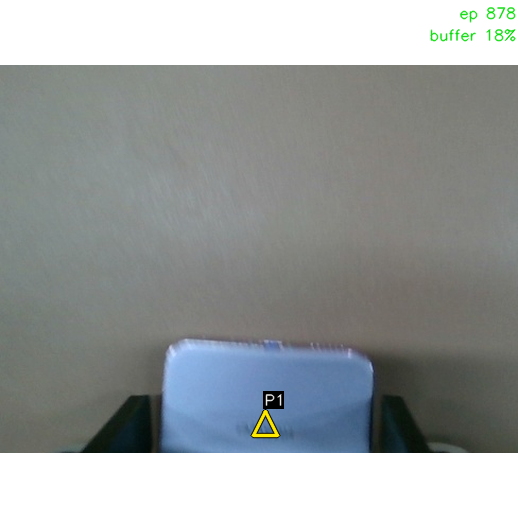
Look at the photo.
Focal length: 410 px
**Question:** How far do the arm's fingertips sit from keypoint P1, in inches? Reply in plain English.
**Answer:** Keypoint P1 sits 1.2 inches from the gripper's fingertips.

